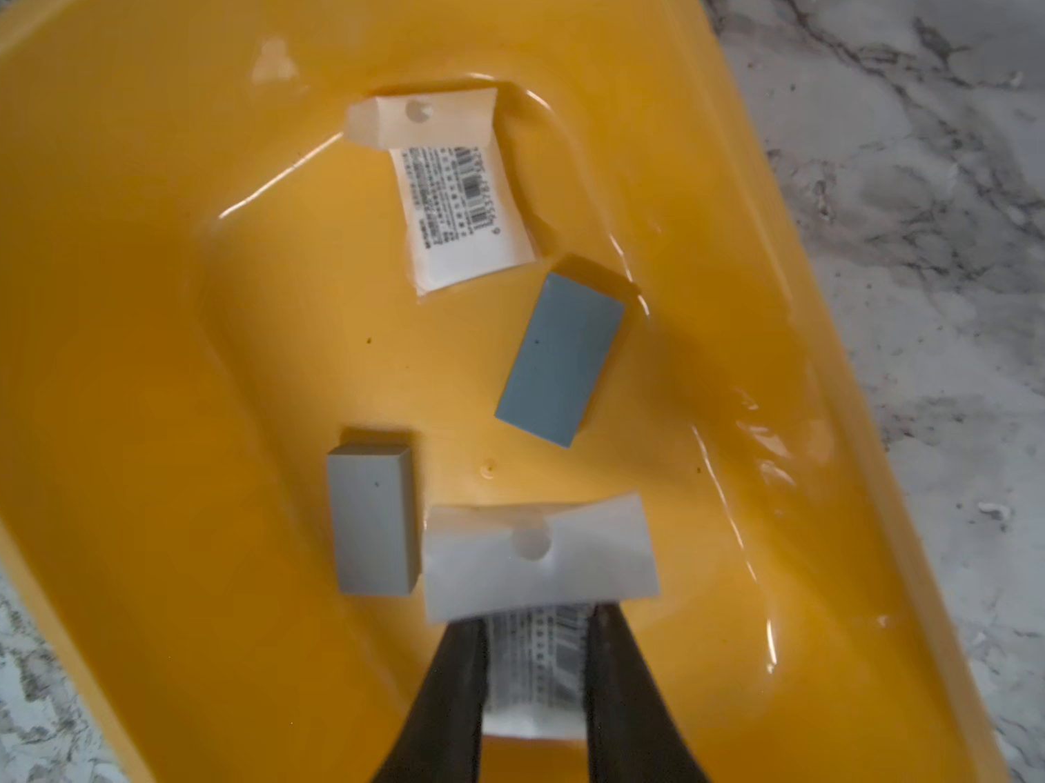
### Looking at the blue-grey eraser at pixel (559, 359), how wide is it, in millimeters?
Probably around 25 millimeters.

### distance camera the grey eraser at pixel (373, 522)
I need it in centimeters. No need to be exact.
Its depth is about 15 centimeters.

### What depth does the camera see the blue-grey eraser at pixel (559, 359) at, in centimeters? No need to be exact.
14 centimeters or so.

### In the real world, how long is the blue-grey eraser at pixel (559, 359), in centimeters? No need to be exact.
It comes to about 4 centimeters.

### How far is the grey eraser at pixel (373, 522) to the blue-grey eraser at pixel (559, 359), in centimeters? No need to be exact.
roughly 8 centimeters

